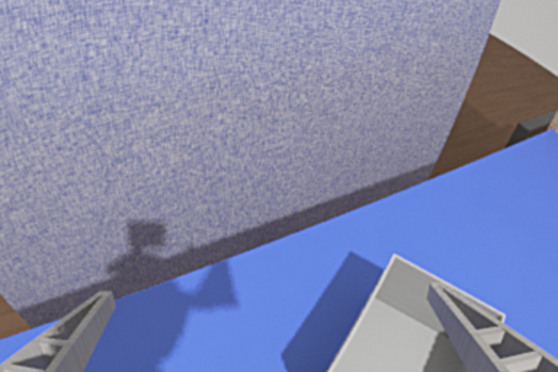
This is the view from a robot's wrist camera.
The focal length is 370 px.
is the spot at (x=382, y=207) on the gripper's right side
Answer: Yes.
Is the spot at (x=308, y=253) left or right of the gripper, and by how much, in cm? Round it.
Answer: right by 5
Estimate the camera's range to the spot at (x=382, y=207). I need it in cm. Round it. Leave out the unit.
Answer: 51
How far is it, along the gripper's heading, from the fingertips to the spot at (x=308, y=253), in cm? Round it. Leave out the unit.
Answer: 32
